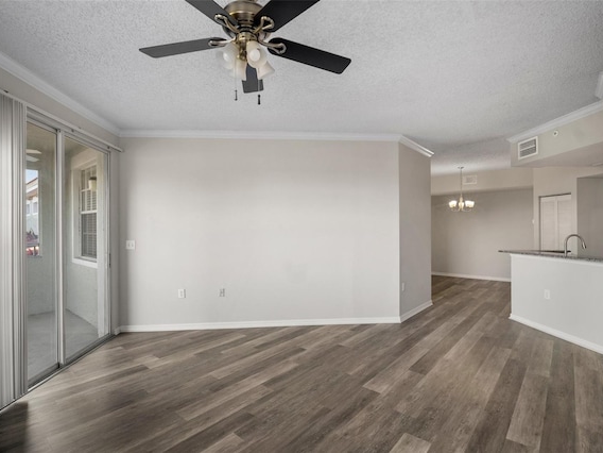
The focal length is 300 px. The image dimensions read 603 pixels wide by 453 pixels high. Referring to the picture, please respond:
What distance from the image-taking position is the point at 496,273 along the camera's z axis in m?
7.64

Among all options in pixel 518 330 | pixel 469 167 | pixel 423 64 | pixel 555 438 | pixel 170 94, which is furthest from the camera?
pixel 469 167

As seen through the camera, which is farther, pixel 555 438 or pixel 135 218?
pixel 135 218

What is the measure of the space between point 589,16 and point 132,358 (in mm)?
4665

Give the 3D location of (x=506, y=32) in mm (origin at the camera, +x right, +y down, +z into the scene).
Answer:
(1373, -1295, 1996)

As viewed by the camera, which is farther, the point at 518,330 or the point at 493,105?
the point at 518,330

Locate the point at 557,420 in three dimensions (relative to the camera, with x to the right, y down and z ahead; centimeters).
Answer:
(179, 135, 208)

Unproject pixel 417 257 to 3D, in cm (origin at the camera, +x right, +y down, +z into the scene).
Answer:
(187, 50, 483)

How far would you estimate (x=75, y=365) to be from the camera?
10.2 ft

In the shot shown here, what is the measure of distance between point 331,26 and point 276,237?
275cm

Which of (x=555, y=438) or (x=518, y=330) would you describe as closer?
(x=555, y=438)

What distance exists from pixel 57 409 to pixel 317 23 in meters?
3.32

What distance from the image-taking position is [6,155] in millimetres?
2338

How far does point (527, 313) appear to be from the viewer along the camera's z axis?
13.7 ft

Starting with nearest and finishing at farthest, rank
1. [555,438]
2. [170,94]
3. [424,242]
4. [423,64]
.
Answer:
[555,438], [423,64], [170,94], [424,242]

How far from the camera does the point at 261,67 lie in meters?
1.63

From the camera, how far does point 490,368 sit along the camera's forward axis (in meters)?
2.88

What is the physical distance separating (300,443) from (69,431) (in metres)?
1.57

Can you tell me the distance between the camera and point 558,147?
368 centimetres

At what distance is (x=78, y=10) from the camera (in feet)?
6.05

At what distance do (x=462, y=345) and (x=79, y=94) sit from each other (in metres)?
4.82

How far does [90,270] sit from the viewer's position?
3.59m

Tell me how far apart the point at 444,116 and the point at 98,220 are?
4.35 metres
